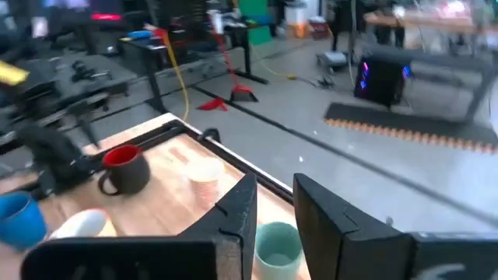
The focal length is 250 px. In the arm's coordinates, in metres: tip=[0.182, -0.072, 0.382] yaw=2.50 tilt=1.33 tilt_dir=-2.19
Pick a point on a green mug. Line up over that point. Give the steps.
Green mug: pixel (277, 245)
Going straight down, the gripper lands: below the picture
Gap right in the picture ≈ 0.004 m
Gap up in the picture ≈ 0.212 m
Picture right, in the arm's axes = (cos(yaw), sin(yaw)) = (cos(2.50), sin(2.50)) = (-0.801, 0.598)
Picture up, in the arm's axes = (-sin(yaw), cos(yaw)) = (-0.598, -0.801)
Move = gap right × picture right + gap up × picture up = 0.004 × (-0.801, 0.598) + 0.212 × (-0.598, -0.801) = (-0.130, -0.167) m
Goal = tip + move = (0.182, -0.072) + (-0.130, -0.167) = (0.052, -0.239) m
Length of the move = √((-0.130)² + (-0.167)²) = 0.212 m
Already lined up (within 0.02 m)? 0.212 ≥ 0.02, so no
